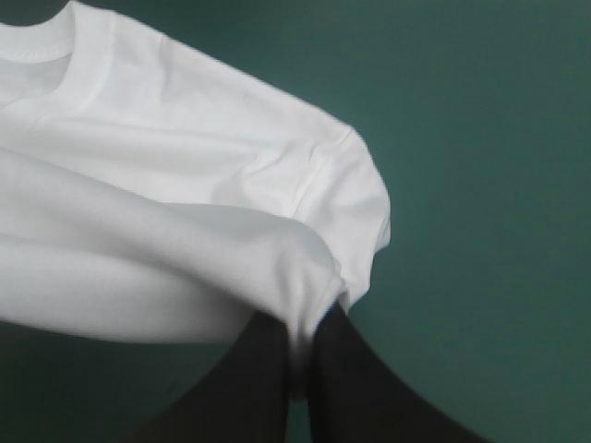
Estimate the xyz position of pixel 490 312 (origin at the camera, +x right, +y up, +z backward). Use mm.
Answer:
(122, -69, -284)

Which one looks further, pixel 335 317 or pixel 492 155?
pixel 492 155

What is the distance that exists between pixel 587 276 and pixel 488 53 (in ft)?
0.512

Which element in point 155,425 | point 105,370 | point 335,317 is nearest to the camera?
point 155,425

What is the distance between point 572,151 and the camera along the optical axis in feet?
0.976

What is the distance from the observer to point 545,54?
12.11 inches

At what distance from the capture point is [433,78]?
30.5 cm

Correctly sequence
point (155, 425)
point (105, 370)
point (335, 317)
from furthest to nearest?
1. point (105, 370)
2. point (335, 317)
3. point (155, 425)

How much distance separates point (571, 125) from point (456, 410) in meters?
0.195

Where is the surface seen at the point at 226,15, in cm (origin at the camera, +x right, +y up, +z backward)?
(-4.6, 12.6, -31.1)

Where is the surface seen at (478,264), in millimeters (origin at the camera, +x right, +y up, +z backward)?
(116, -40, -288)

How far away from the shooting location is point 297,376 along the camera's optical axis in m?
0.106

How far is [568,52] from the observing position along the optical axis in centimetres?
30.8

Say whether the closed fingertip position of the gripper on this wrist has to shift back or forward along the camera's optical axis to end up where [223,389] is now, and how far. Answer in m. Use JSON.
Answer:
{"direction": "back", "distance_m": 0.050}

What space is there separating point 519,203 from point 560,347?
91mm

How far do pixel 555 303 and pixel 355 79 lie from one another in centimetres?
18.9

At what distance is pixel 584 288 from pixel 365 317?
0.137m

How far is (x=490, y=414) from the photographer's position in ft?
0.905

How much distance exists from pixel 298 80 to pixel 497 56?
0.134 m

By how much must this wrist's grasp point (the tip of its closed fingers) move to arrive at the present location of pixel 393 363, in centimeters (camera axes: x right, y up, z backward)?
(6.0, -6.8, -15.8)

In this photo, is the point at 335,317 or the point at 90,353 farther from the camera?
the point at 90,353

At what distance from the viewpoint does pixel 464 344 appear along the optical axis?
282 mm

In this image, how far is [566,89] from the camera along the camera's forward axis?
0.997 feet

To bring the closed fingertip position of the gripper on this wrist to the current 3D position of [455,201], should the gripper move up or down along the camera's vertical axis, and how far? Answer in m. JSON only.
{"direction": "up", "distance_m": 0.031}

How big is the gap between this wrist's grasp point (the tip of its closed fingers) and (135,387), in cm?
19.6

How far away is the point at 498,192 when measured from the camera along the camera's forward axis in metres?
0.294
